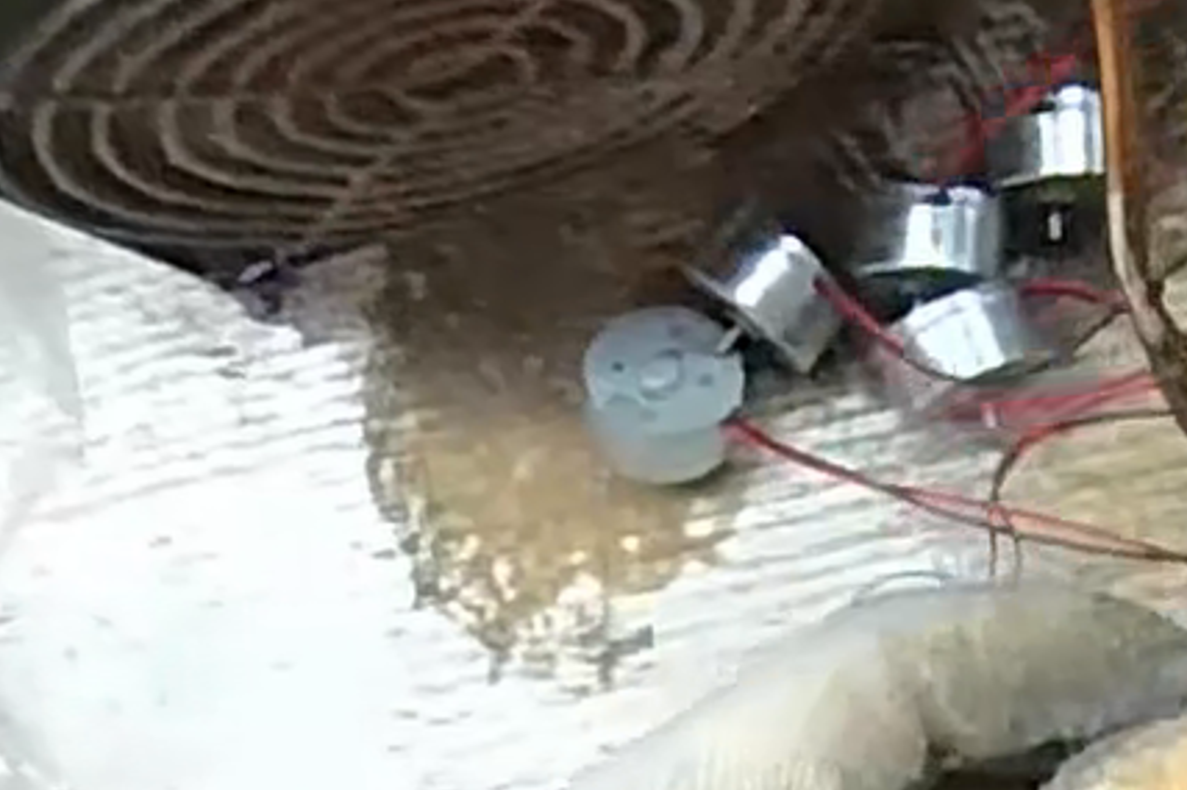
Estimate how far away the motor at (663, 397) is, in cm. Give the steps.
Endpoints: (663, 305), (663, 489)
True span ≈ 2.8 cm
Span in pixels = 489 − 305 = 184 px
Focal length ≈ 1850 px
Depth = focal length × true span / span in pixels = 1850 × 2.8 / 184 = 28.2 cm
